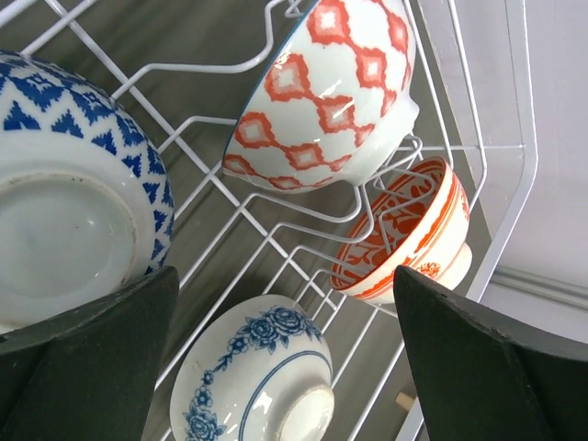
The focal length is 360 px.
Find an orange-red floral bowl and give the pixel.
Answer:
(404, 230)

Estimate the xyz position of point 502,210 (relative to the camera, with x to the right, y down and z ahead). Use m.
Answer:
(0.310, -0.019, 0.531)

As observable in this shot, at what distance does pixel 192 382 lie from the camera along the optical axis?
0.203 m

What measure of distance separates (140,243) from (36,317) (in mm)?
36

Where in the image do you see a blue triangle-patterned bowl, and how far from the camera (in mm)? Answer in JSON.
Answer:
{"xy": [64, 220], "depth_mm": 106}

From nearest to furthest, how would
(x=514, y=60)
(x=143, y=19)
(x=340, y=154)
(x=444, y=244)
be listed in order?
(x=340, y=154)
(x=143, y=19)
(x=444, y=244)
(x=514, y=60)

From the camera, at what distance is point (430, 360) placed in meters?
0.111

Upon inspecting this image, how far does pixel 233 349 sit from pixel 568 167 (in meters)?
0.423

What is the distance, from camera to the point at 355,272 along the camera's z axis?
0.270m

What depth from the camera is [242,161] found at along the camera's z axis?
5.93 inches

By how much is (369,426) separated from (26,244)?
1.497 ft

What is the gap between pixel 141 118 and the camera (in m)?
0.187

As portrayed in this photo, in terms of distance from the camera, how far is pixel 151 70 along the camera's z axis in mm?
186

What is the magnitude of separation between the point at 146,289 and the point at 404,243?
13.5cm

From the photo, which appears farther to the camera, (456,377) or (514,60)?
(514,60)

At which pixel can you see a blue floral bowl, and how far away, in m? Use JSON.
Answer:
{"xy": [253, 377], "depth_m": 0.198}

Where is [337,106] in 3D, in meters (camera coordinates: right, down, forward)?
(0.016, -0.043, 0.130)

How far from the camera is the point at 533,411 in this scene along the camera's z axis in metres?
0.065

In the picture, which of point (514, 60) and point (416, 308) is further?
point (514, 60)

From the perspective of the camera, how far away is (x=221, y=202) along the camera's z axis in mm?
232

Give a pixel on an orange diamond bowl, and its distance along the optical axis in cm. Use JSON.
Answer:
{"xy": [322, 92], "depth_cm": 12.7}
